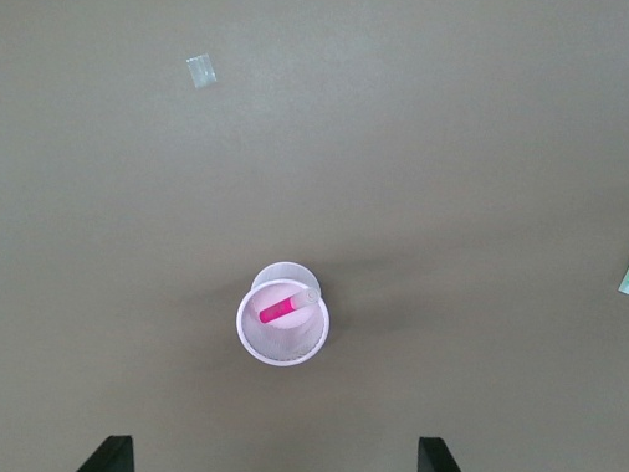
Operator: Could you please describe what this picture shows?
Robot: A pale pinkish-white cup-like container with a small bright pink and clear tube-shaped item in or on it sits on a plain greyish-beige surface, with a piece of clear tape nearby and two dark gripper tips at the bottom edge.
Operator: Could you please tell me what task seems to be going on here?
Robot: The gripper may be placing a small pink item in a cup or taking it out, though the photo alone doesn't make clear which.
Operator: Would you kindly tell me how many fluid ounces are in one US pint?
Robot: 16 US fluid ounces
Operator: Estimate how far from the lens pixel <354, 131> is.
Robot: 53.4 cm.
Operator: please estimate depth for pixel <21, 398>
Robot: 57.5 cm.
